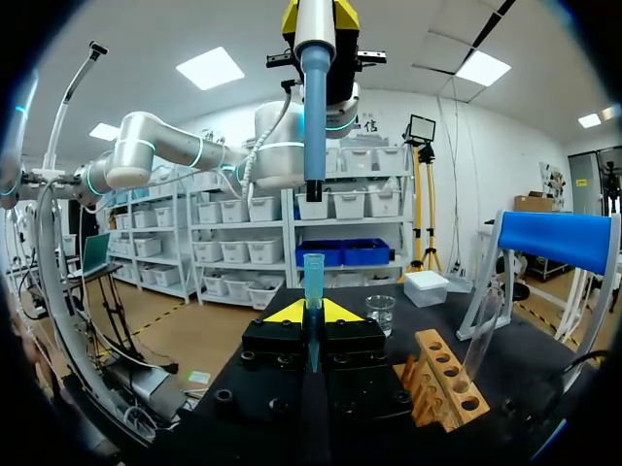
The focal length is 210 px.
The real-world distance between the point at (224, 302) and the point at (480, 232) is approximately 3.06 meters.
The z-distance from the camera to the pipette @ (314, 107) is 0.09 meters.
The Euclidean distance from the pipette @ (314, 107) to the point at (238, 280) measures 2.26 meters.
